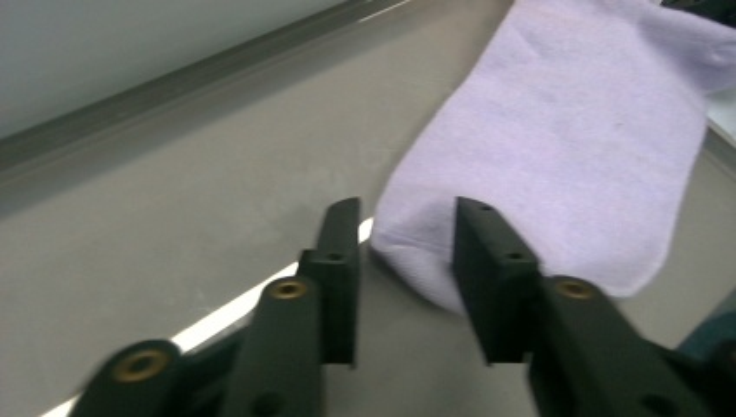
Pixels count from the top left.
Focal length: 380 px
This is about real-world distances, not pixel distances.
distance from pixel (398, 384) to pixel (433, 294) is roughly 0.027m
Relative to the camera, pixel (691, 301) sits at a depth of 0.119m.
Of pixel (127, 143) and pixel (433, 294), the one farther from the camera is pixel (127, 143).
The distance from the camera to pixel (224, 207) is 0.120m.
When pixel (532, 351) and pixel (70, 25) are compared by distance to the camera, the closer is pixel (532, 351).
